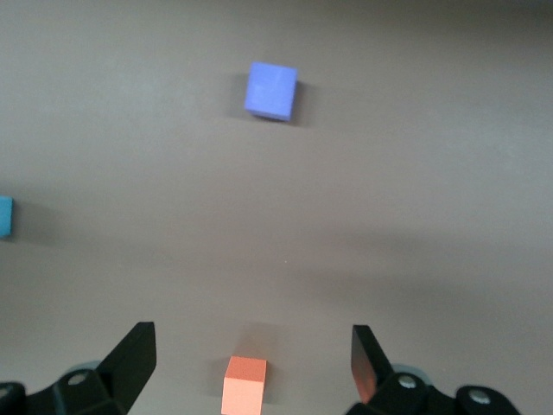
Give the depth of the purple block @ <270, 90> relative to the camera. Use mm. 431
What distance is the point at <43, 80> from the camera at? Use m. 0.50
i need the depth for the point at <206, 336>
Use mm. 551
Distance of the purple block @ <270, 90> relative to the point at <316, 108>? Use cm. 9
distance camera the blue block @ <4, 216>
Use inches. 21
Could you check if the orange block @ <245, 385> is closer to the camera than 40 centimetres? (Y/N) N
